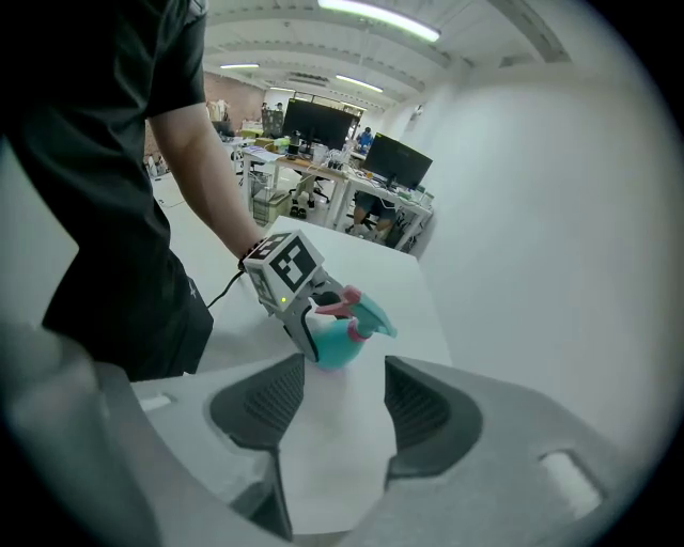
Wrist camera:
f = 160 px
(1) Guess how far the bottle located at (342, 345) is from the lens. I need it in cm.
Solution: 22.7 cm
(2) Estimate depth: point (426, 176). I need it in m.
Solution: 1.706 m
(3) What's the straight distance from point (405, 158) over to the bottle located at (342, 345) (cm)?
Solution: 161.7 cm
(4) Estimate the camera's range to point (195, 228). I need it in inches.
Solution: 49.6 in
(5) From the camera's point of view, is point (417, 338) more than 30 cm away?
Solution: yes
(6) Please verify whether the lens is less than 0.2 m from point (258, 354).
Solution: no
